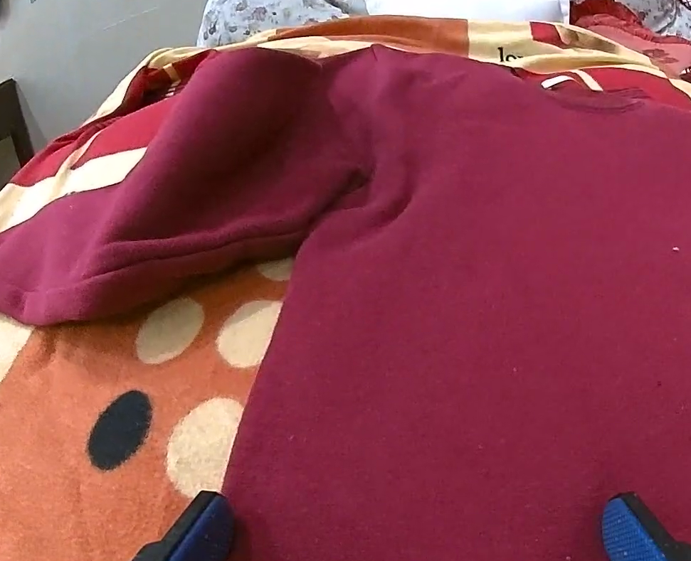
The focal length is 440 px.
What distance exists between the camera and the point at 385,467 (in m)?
0.11

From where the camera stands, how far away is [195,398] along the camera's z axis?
0.489ft

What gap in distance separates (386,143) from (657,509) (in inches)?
8.67

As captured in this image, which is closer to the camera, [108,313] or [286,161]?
[108,313]

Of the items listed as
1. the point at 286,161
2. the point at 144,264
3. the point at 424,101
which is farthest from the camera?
the point at 424,101

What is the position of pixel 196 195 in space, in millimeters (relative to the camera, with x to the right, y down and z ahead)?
(-66, -39, 185)

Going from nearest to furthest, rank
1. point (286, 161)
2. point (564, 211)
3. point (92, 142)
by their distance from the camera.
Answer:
point (564, 211) → point (286, 161) → point (92, 142)

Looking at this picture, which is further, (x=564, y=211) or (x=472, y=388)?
(x=564, y=211)

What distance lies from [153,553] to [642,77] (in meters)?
0.57

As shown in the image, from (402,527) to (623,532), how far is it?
0.06 m

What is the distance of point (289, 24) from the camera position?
0.83m

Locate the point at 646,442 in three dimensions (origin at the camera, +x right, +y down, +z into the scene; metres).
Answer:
(0.089, 0.045, 0.101)

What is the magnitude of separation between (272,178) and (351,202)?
0.04m

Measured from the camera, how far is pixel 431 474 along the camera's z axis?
0.355 ft

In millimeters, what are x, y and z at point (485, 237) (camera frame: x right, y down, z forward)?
(60, -20, 184)

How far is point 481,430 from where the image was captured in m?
0.12

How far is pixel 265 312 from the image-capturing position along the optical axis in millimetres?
181

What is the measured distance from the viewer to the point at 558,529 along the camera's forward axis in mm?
88

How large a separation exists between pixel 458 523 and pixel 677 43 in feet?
3.50

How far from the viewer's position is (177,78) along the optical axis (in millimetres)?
499

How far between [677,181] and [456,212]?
5.32 inches

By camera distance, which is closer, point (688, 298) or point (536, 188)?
point (688, 298)

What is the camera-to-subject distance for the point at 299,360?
146mm
